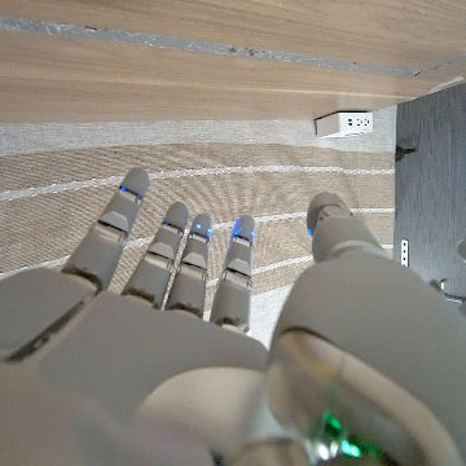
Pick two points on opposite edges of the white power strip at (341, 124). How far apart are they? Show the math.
Actual size ≈ 15.7 cm
Endpoints: (316, 126), (372, 122)
Size in pixels = √((372 − 316)² + (126 − 122)²) = 56 px
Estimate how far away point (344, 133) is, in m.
0.751
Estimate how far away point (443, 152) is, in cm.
167.9
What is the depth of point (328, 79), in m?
0.463
